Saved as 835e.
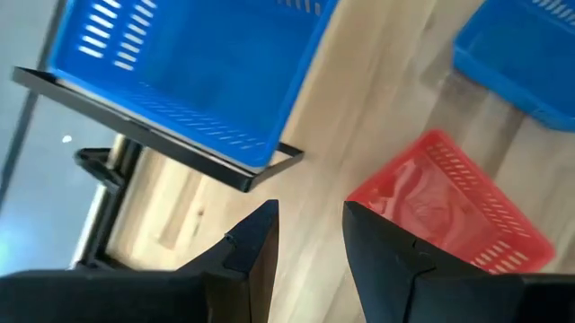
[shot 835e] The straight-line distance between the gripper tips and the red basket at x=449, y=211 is 0.28m.
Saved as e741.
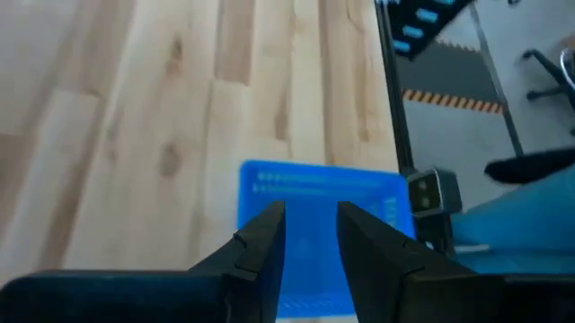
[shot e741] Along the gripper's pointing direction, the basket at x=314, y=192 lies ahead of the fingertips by 0.16m.
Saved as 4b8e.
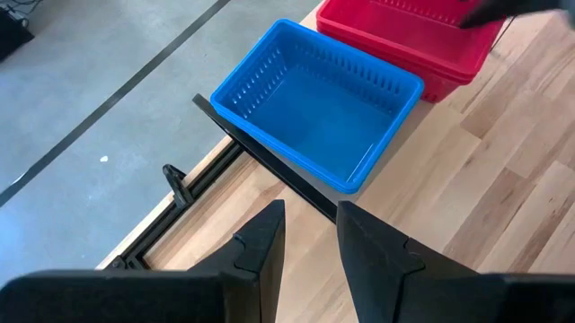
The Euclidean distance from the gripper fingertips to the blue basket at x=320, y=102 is 0.37m.
